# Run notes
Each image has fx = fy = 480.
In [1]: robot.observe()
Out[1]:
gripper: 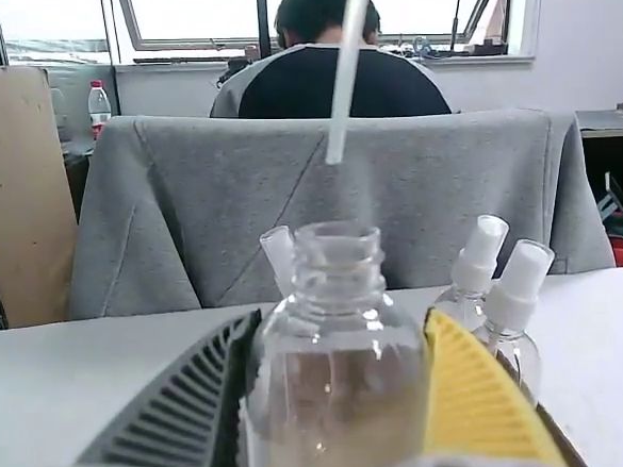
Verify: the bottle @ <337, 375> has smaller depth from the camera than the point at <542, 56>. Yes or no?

Yes.

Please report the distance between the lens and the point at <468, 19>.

About 2045 millimetres.

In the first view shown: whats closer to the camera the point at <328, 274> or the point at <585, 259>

The point at <328, 274>.

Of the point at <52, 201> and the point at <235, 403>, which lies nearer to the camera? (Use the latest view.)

The point at <235, 403>.

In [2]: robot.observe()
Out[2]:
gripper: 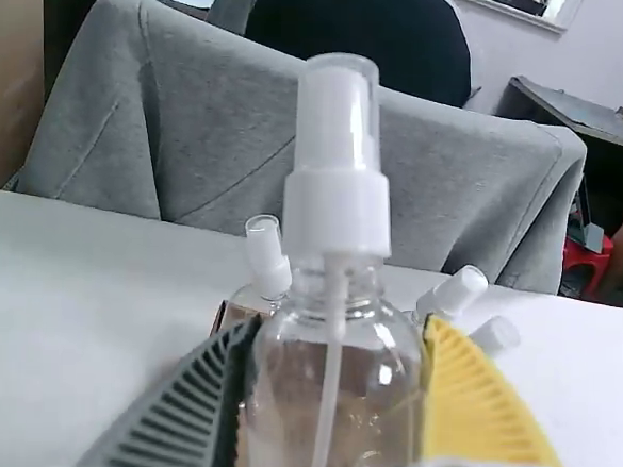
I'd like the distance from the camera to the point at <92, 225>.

About 449 millimetres.

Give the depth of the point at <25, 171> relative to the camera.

About 426 millimetres.

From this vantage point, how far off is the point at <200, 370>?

About 98 millimetres.

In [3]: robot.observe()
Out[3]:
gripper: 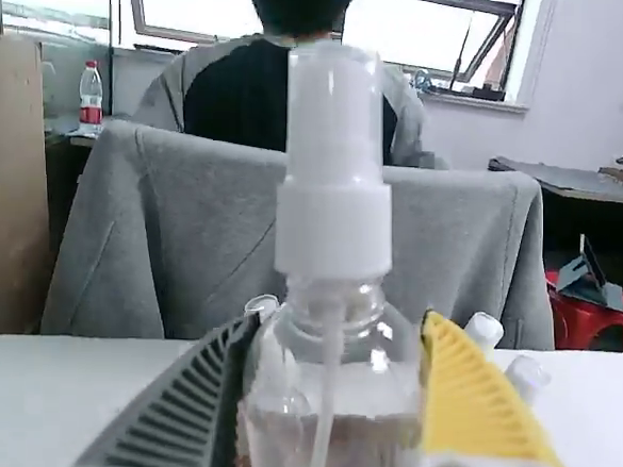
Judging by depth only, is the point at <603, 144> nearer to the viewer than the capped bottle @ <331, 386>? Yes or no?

No.

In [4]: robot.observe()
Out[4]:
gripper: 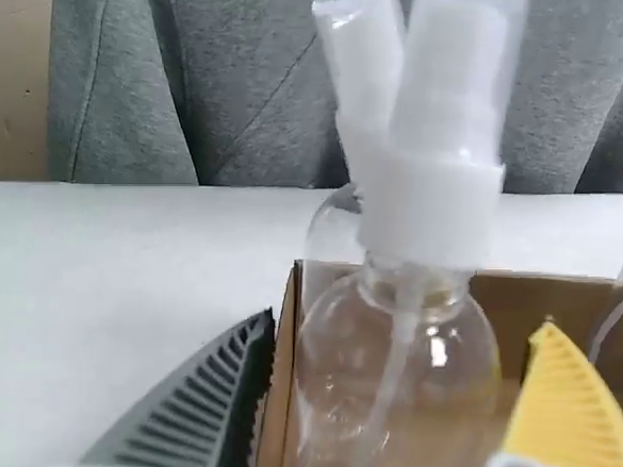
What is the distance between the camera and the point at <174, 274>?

About 270 millimetres.

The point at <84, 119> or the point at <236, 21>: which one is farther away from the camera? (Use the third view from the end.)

The point at <236, 21>.

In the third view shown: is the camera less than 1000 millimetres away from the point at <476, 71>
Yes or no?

No.

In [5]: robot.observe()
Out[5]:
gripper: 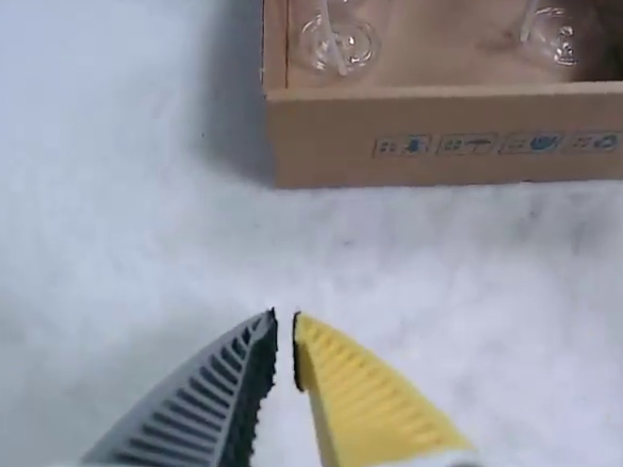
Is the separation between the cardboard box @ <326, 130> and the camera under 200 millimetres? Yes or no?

Yes.

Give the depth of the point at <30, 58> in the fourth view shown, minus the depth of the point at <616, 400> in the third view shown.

307 millimetres.

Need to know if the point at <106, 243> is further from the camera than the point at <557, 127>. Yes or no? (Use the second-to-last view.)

No.

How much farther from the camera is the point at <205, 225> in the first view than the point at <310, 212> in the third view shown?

346 millimetres.

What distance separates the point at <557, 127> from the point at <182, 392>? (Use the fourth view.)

About 341 millimetres.

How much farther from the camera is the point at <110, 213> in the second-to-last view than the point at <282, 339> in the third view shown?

218 millimetres.

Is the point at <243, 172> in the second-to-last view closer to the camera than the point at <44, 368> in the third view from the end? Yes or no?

Yes.

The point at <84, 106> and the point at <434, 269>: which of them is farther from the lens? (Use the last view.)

The point at <84, 106>.

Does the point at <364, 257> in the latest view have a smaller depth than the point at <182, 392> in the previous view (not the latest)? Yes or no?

No.

